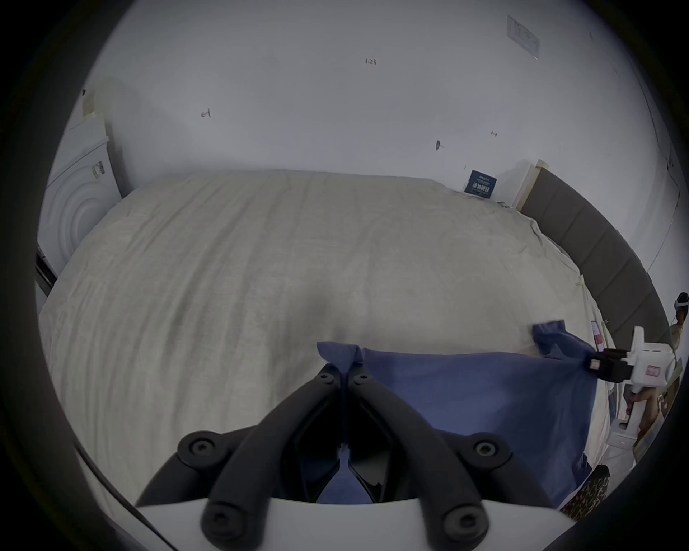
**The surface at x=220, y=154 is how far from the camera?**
About 67.0 cm from the camera.

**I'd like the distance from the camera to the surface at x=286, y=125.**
The surface at x=286, y=125 sits about 62.6 cm away.

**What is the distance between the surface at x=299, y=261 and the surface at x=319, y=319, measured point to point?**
Somewhere around 12.2 cm.

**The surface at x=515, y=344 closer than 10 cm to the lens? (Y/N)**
N

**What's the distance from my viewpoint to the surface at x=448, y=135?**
About 65.5 cm.

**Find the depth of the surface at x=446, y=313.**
Around 31.8 cm.

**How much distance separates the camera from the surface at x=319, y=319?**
Depth: 28.5 cm.

